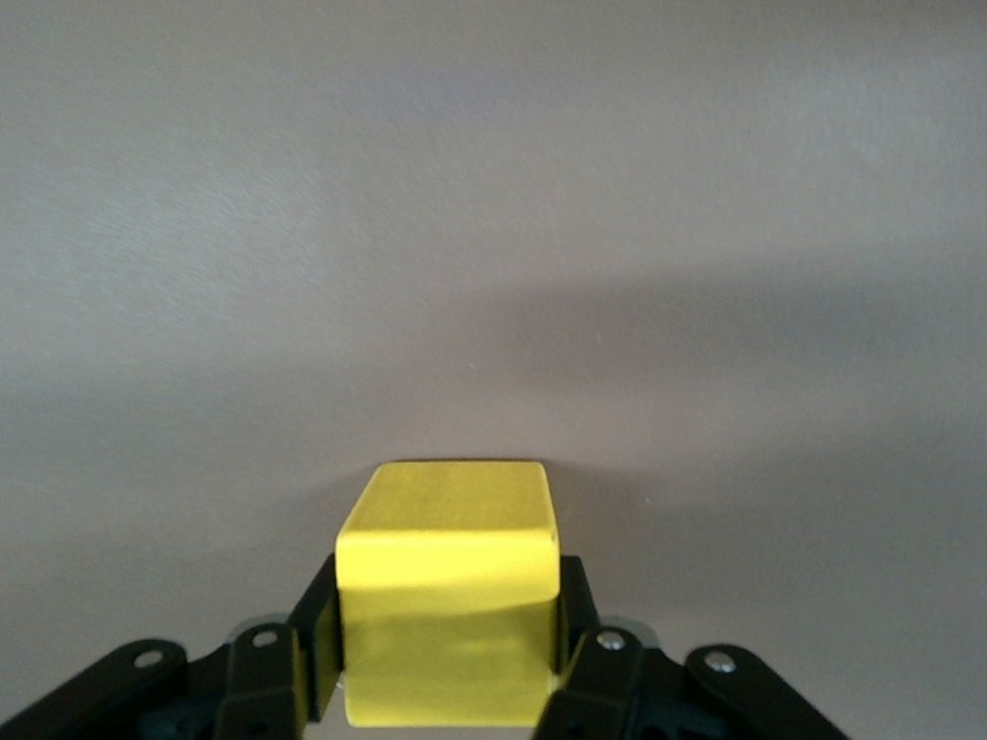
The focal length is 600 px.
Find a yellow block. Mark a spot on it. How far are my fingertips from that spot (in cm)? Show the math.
Where the fingertips would meet: at (458, 589), depth: about 16.4 cm
Yellow block: at (448, 546), depth: about 12.9 cm
Forward = object depth - fingertip depth = 12.9 - 16.4 = -3.5 cm
Right of the fingertips: about 0.0 cm
Down from the fingertips: about -2.2 cm
Total distance = sqrt(forward^2 + right^2 + down^2) = sqrt((-3.5)^2 + 0.0^2 + (-2.2)^2) = 4.1 cm
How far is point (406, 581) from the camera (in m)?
0.130
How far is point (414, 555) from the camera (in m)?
0.129
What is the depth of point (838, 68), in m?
0.159
